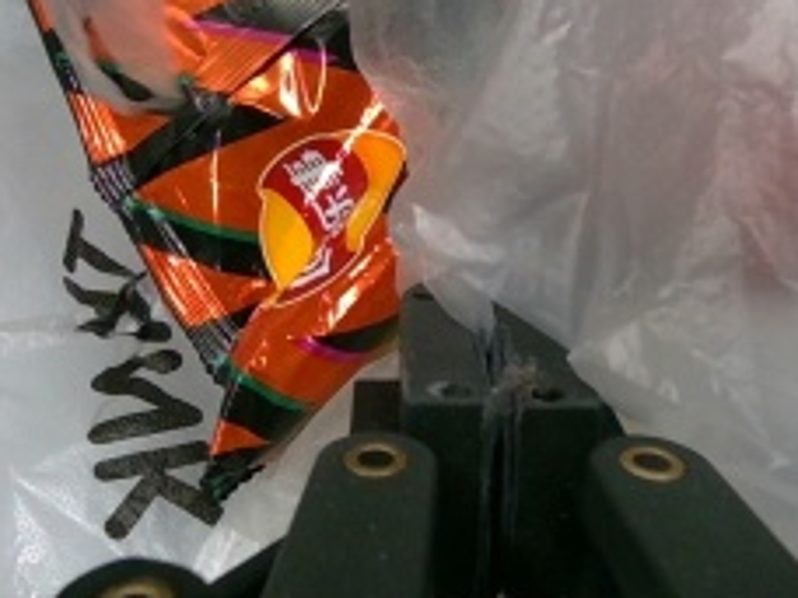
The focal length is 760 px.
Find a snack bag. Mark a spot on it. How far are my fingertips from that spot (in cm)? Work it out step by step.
Where the fingertips would meet: pixel (451, 324), depth: about 11.2 cm
Snack bag: pixel (246, 166), depth: about 16.1 cm
Ahead = object depth - fingertip depth = 16.1 - 11.2 = 4.9 cm
Right of the fingertips: about -3.9 cm
Down from the fingertips: about -3.1 cm
Distance = sqrt(ahead^2 + right^2 + down^2) = sqrt(4.9^2 + (-3.9)^2 + (-3.1)^2) = 7.0 cm
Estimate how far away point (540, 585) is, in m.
0.080
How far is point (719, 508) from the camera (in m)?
0.067
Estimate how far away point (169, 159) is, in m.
0.161
